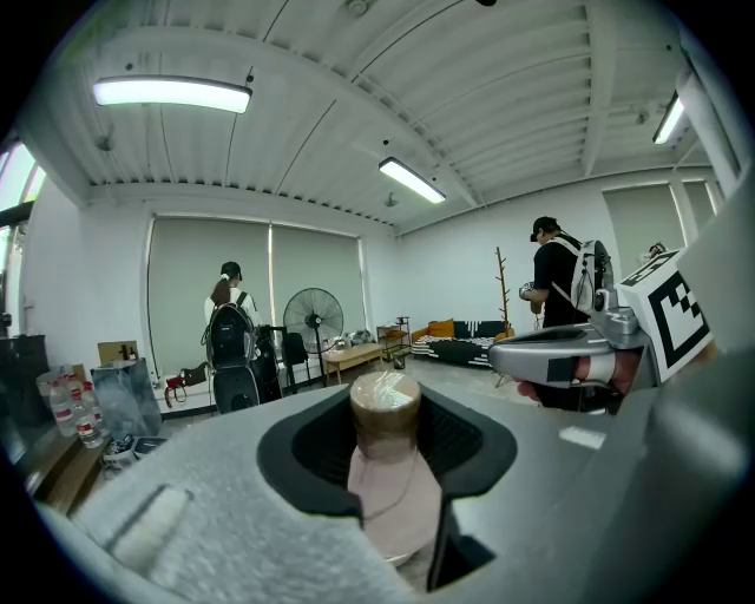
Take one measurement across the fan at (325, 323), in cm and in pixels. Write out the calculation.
True size ≈ 59.7 cm
Endpoints: (303, 340), (342, 311)
Size in pixels = sqrt((342 - 303)^2 + (340 - 311)^2) = 49 px
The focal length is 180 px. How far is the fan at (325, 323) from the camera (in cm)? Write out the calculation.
Depth = focal length * true size / size in pixels = 180 * 59.7 / 49 = 219.3 cm
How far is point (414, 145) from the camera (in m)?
1.467
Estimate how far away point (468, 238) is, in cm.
298.8
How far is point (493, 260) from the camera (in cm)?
271.4
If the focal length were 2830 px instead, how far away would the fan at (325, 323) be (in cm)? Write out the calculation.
Depth = focal length * true size / size in pixels = 2830 * 59.7 / 49 = 3448.0 cm
